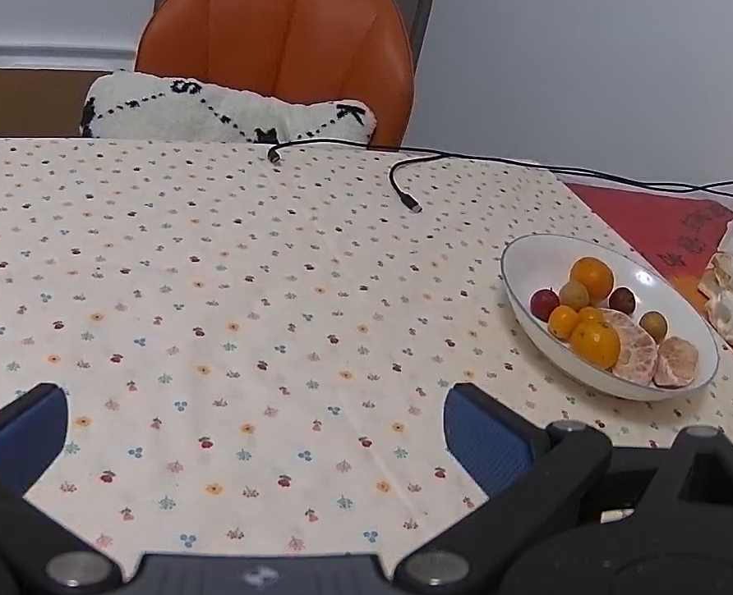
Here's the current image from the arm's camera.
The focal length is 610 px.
camera range gap the point at (x=299, y=4) over the white oval bowl at (x=528, y=256) (centimeters) ... 47.8
straight-line distance the white oval bowl at (x=528, y=256) to the orange chair at (x=278, y=43) (centimeters) ... 70.7
straight-line distance the point at (x=8, y=75) to the point at (x=299, y=4) (centimeters) ... 95.7
camera range to the orange chair at (x=278, y=43) (centimeters) ... 101.0
depth at the point at (x=7, y=241) (centimeters) ... 39.4
the point at (x=183, y=150) depth (centimeters) ... 59.2
viewer distance to the point at (x=699, y=71) (centimeters) ... 102.9
